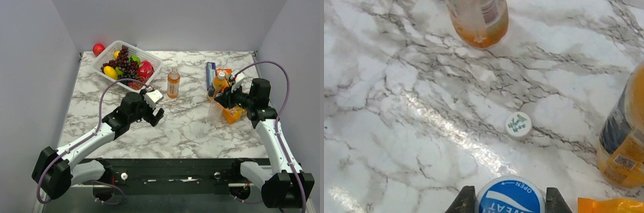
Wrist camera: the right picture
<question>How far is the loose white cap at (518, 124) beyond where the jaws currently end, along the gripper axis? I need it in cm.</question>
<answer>16.8</answer>
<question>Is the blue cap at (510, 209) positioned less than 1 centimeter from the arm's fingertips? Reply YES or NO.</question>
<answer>NO</answer>
